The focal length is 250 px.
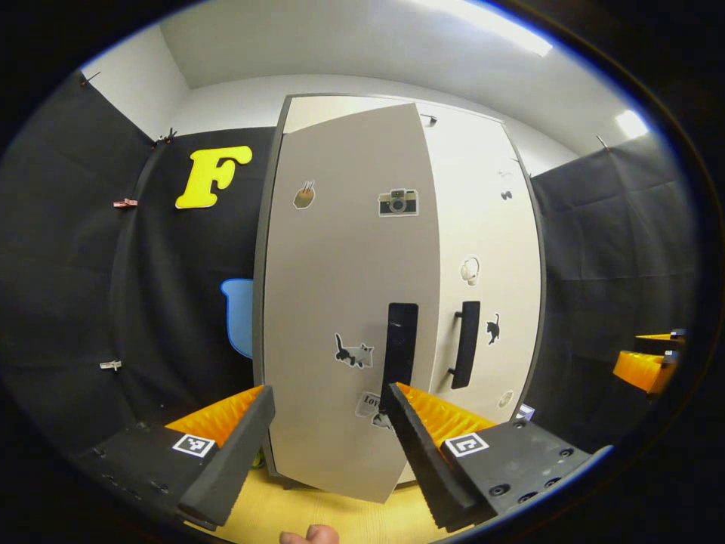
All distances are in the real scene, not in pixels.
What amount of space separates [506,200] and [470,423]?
0.42 m

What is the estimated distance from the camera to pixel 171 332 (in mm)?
647

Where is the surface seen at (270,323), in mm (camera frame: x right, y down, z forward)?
(-140, 91, 345)

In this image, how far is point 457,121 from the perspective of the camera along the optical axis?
1.346ft

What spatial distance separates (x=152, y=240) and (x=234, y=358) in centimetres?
60.3

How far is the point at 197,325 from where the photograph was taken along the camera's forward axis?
2.247 feet

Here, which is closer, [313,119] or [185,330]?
[313,119]

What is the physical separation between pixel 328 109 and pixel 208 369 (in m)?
0.97

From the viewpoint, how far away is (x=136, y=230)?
2.035 feet

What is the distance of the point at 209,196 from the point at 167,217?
20.1 cm

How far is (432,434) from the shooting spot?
7.8 centimetres

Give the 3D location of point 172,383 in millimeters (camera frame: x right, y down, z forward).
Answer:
(-703, 491, 611)

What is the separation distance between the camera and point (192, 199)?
0.73m

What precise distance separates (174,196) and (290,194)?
2.433 ft

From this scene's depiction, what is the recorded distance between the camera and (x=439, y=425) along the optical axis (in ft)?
0.28

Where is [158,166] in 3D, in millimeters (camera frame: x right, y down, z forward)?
(-884, -547, 683)

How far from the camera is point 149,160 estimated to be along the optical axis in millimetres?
666

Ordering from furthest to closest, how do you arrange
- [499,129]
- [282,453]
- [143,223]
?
[143,223], [499,129], [282,453]

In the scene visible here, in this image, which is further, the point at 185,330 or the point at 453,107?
the point at 185,330

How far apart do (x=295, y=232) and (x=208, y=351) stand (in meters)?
0.68

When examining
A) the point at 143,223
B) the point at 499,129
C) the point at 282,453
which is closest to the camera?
the point at 282,453

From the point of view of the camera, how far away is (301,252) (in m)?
0.34

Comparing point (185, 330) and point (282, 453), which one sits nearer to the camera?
point (282, 453)
